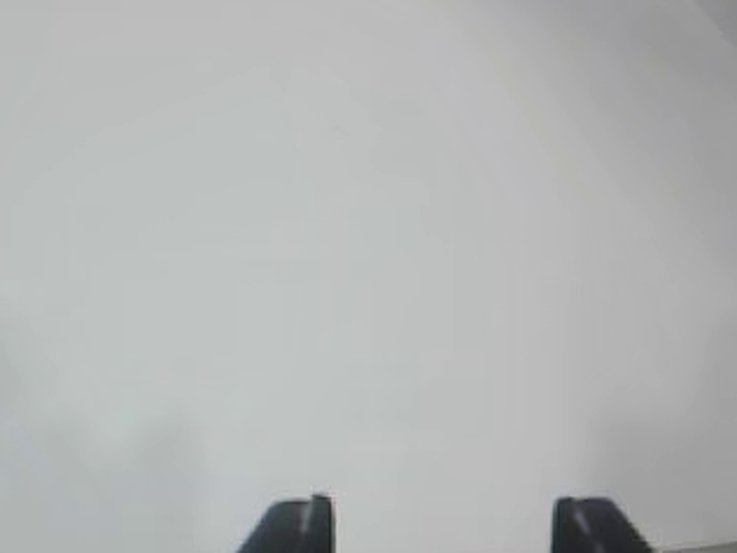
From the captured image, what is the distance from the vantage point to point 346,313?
0.384 m

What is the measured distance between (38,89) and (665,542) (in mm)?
292

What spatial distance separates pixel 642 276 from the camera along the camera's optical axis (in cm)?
38.3

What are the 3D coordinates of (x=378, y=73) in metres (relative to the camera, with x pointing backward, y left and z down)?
(-0.448, -0.004, -0.079)

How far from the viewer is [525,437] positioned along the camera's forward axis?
35.2 centimetres

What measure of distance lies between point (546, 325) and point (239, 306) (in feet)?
0.339

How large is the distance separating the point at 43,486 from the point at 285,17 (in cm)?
21.5

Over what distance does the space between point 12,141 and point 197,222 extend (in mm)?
86

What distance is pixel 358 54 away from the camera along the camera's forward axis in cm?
45.5

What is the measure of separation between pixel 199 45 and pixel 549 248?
170 millimetres

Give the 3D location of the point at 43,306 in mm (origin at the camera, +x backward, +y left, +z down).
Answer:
(-395, 110, 10)

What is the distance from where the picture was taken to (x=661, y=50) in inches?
17.43

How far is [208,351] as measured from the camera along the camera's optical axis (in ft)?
1.244

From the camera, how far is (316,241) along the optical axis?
0.403 meters

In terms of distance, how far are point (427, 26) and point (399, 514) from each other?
0.209 metres

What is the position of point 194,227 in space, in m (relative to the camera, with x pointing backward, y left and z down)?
(-0.410, 0.062, -0.017)

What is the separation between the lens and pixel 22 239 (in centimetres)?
41.4

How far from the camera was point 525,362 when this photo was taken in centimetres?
36.8
